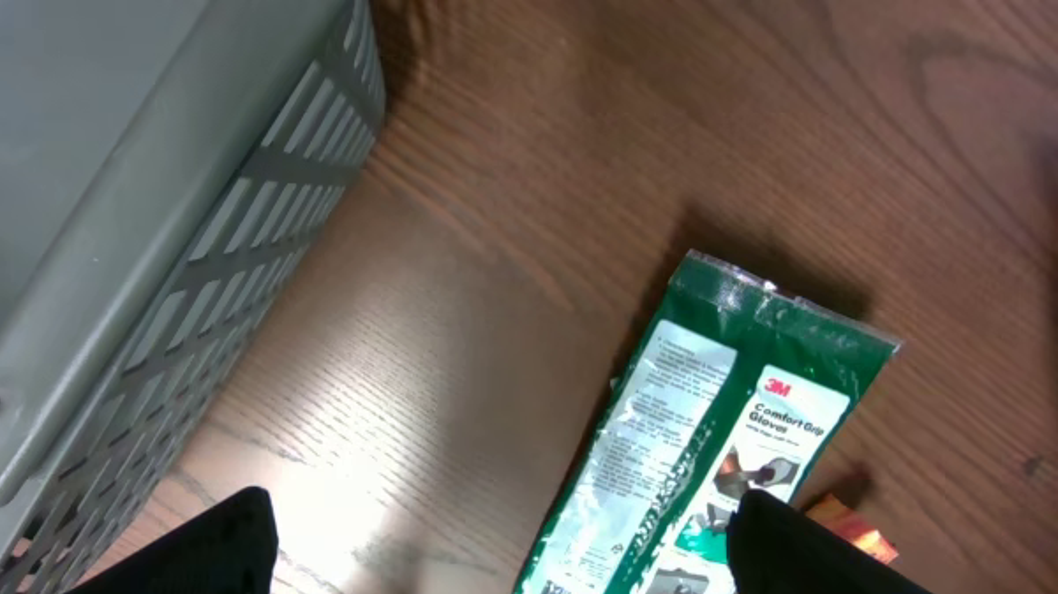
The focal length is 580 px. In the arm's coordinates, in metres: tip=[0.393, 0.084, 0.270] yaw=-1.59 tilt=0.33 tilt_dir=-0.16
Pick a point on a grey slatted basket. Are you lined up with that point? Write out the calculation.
Grey slatted basket: at (53, 482)
Spot straight below the gripper: (476, 313)
Offset right in the image ~ -0.126 m
Offset up in the image ~ -0.025 m
Image right, in the arm's axes = (cos(yaw), sin(yaw)) = (cos(-1.59), sin(-1.59)) = (-0.019, -1.000)
Image up, in the arm's axes = (-sin(yaw), cos(yaw)) = (1.000, -0.019)
Move = offset right * image right + offset up * image up = -0.126 * (-0.019, -1.000) + (-0.025) * (1.000, -0.019) = (-0.023, 0.126) m
Goal = tip + move = (0.393, 0.084) + (-0.023, 0.126) = (0.370, 0.210) m
Distance to move = sqrt((-0.023)**2 + 0.126**2) = 0.128 m
Lined up (within 0.02 m)? 0.128 >= 0.02, so no
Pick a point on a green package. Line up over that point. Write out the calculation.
Green package: at (753, 367)
Spot straight below the gripper: (476, 313)
Offset right in the image ~ 0.166 m
Offset up in the image ~ -0.027 m
Image right, in the arm's axes = (cos(yaw), sin(yaw)) = (cos(-1.59), sin(-1.59)) = (-0.019, -1.000)
Image up, in the arm's axes = (-sin(yaw), cos(yaw)) = (1.000, -0.019)
Move = offset right * image right + offset up * image up = 0.166 * (-0.019, -1.000) + (-0.027) * (1.000, -0.019) = (-0.030, -0.165) m
Goal = tip + move = (0.393, 0.084) + (-0.030, -0.165) = (0.363, -0.081) m
Distance to move = sqrt((-0.030)**2 + (-0.165)**2) = 0.168 m
Lined up to begin with (within 0.02 m)? 0.168 >= 0.02, so no
